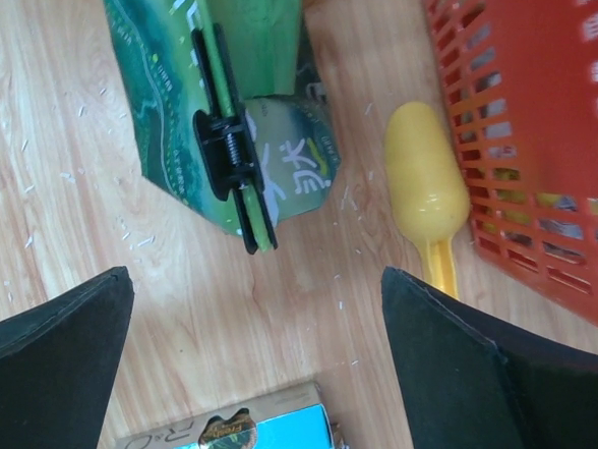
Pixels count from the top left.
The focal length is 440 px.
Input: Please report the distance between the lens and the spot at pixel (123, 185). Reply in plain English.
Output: That's 368 mm.
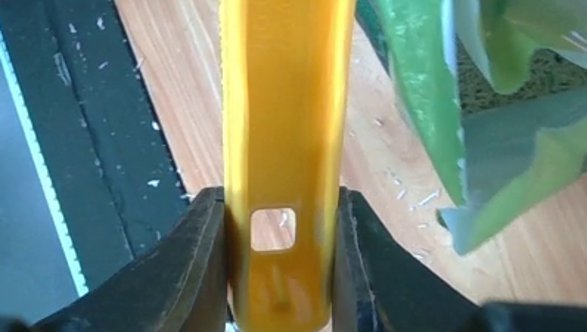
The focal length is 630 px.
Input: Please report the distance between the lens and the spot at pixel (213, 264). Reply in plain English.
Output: That's 109 mm.
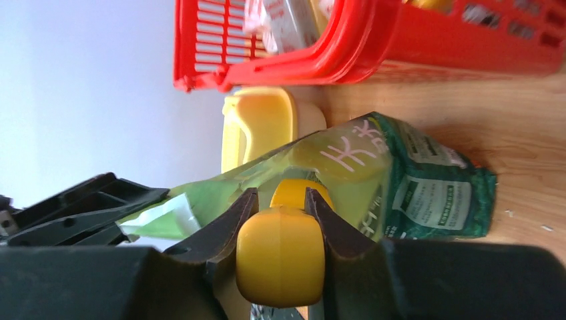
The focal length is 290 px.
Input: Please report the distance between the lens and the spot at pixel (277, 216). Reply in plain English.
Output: That's 84 mm.
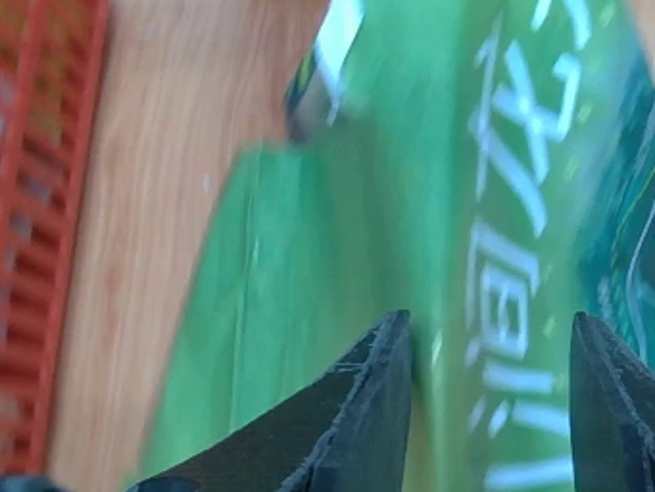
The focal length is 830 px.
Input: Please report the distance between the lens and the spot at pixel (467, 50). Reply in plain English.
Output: That's 174 mm.
